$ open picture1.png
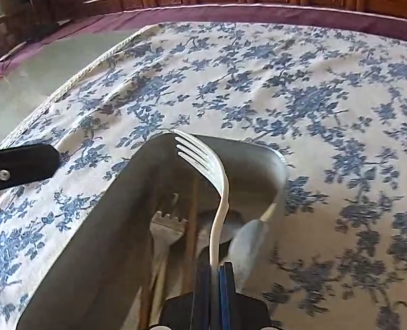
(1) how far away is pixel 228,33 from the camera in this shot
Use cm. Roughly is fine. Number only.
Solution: 58
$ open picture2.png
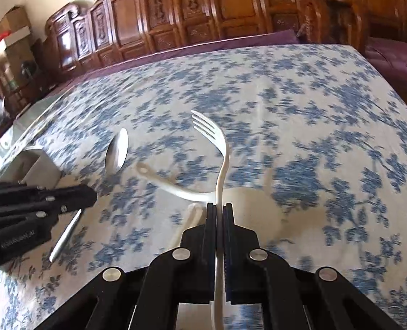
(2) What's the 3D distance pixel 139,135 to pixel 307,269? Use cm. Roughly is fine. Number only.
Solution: 29
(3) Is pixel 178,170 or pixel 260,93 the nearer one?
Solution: pixel 178,170
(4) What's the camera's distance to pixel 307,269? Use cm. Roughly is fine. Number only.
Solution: 14
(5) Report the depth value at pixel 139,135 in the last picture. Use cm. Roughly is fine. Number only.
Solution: 33
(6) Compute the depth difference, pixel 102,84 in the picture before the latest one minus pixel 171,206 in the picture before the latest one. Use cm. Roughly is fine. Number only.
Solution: 23
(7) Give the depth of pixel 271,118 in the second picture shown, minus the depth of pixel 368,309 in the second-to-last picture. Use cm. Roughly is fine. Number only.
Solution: 10
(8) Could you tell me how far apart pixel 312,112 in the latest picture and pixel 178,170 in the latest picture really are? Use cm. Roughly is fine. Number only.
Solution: 19
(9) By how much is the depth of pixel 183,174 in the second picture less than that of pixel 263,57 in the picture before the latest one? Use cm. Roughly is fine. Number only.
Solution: 22
